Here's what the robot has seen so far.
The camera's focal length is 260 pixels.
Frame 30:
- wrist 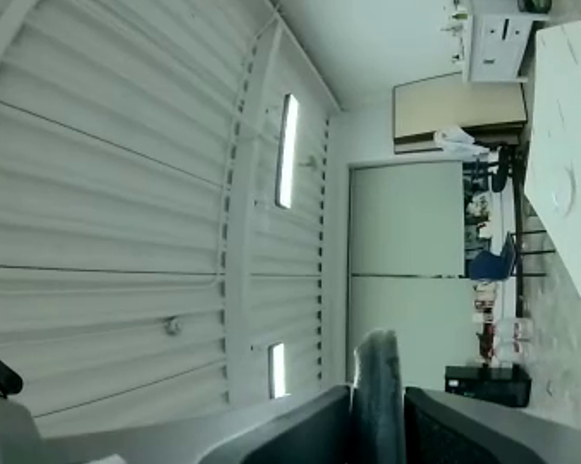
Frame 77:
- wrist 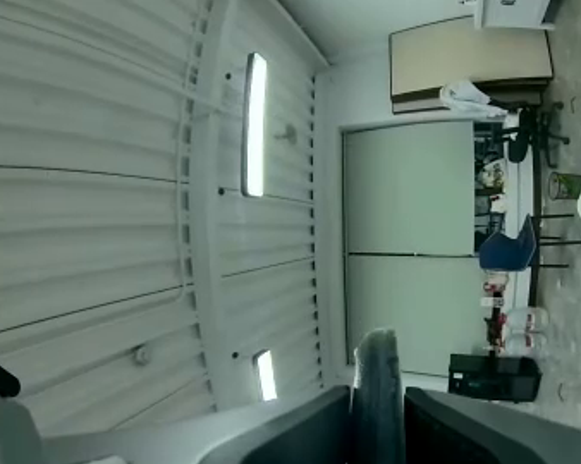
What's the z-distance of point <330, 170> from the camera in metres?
Point <330, 170> has a depth from the camera of 3.69 m.
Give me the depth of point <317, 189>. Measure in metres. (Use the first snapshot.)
Point <317, 189> is at a depth of 4.09 m.
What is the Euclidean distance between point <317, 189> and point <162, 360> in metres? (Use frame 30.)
The straight-line distance between point <317, 189> and point <162, 360> is 3.07 m.
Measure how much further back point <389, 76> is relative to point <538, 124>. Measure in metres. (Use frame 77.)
The offset in depth of point <389, 76> relative to point <538, 124> is 1.31 m.
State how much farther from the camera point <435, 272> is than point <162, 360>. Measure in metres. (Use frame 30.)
The depth gap between point <162, 360> and the farther point <435, 272> is 1.58 m.
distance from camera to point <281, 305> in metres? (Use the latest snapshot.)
Seen from the camera, point <281, 305> lies at a depth of 3.06 m.
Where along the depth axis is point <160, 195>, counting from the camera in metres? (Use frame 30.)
Judging by eye, point <160, 195> is 1.94 m from the camera.
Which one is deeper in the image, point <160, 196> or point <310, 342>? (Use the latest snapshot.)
Checking point <310, 342> against point <160, 196>, the farther from the camera turns out to be point <310, 342>.
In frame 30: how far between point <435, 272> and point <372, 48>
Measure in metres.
Straight-line distance, point <435, 272> to point <372, 48>: 3.29 m.
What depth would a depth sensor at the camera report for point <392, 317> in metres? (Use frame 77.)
The z-distance from the camera to point <392, 317> is 3.42 m.
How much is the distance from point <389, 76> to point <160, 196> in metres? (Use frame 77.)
Going straight from point <389, 76> to point <160, 196> covers 3.13 m.
